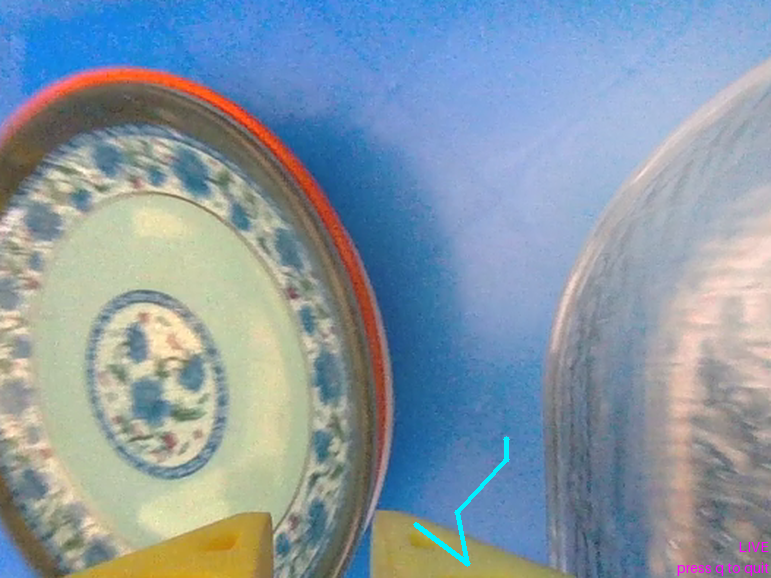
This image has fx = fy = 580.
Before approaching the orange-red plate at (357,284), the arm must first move 0.3 inches to the right and 1.2 inches up.
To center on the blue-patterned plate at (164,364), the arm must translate left.
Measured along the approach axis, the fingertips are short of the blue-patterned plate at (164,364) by 2.6 inches.
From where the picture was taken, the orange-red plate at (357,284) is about 4.5 inches away.
